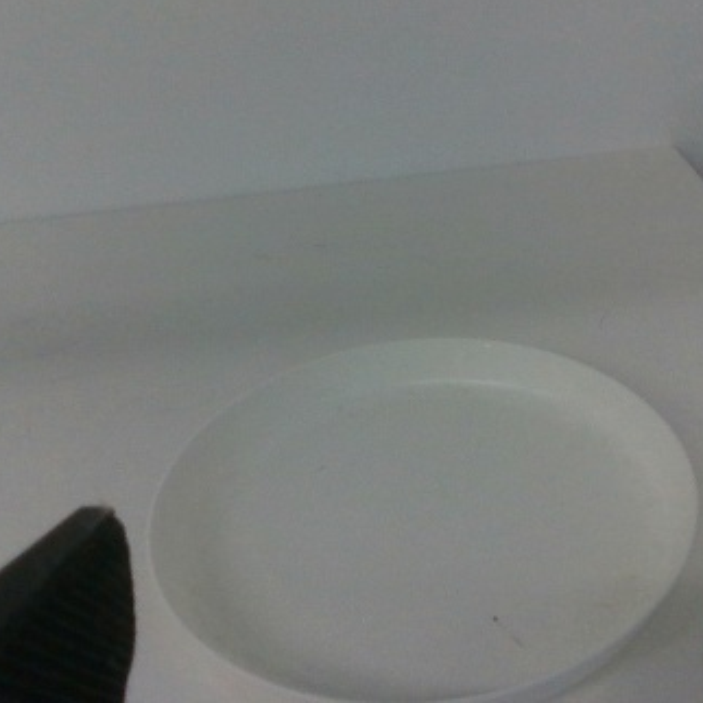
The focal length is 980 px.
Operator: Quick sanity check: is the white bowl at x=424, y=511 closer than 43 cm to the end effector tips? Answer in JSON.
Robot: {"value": true}
